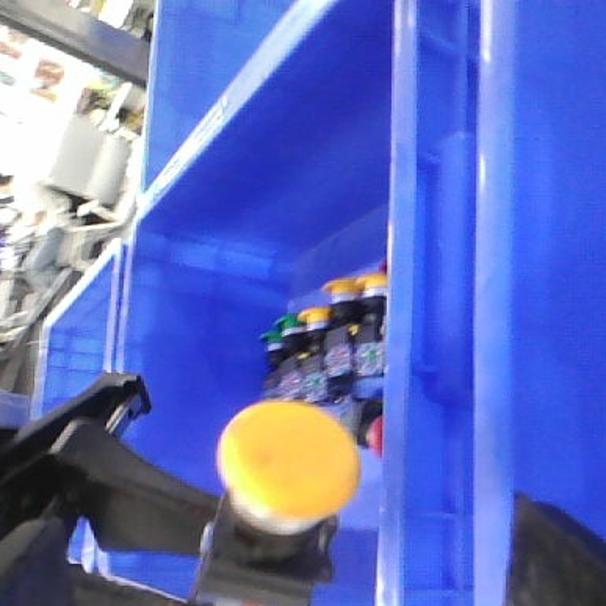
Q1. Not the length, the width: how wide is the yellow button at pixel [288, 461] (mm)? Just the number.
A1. 36

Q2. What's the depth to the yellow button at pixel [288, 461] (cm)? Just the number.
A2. 18.9

